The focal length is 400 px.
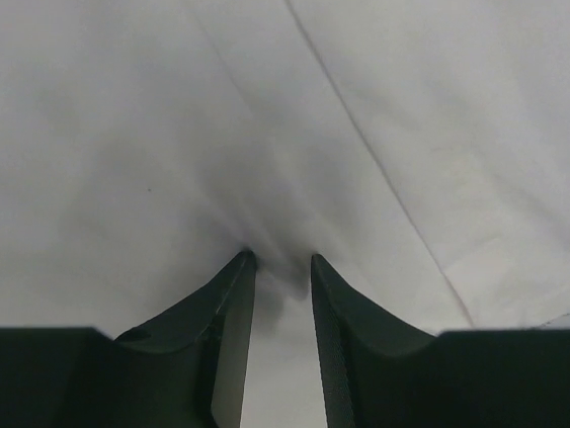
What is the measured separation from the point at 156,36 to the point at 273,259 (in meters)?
0.086

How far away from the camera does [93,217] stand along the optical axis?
0.424ft

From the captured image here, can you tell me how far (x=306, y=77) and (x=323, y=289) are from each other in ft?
0.203

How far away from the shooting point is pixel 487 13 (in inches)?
4.58

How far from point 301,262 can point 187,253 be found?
0.143 feet

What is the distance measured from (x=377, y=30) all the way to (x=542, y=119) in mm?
74

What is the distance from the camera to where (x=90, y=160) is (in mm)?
118

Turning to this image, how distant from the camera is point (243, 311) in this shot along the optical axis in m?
0.114

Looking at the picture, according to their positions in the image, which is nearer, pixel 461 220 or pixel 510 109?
pixel 510 109

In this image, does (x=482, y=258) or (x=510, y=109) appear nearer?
(x=510, y=109)

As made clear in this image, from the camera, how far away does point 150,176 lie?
4.92 inches

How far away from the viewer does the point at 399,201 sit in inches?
5.89

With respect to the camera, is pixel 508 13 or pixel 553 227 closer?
pixel 508 13

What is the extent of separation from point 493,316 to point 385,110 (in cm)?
12.9

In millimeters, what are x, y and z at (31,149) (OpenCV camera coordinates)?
(-73, -19, 113)

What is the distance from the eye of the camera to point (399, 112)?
5.08 inches

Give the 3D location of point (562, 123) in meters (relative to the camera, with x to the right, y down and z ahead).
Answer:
(0.102, -0.033, 0.144)

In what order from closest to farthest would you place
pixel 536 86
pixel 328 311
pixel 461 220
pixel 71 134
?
pixel 328 311
pixel 71 134
pixel 536 86
pixel 461 220

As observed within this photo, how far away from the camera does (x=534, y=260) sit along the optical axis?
183 mm

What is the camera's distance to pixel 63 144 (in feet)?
0.375

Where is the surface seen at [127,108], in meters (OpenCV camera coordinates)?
(-0.045, -0.030, 0.112)

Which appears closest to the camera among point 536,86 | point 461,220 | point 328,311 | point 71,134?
point 328,311

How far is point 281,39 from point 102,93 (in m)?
0.052
